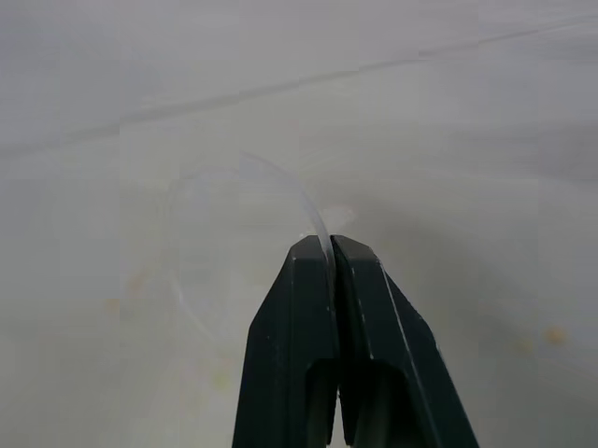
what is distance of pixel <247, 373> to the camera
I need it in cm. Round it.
6 centimetres
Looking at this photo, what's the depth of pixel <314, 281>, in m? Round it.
0.07 metres
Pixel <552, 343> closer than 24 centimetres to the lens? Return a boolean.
true
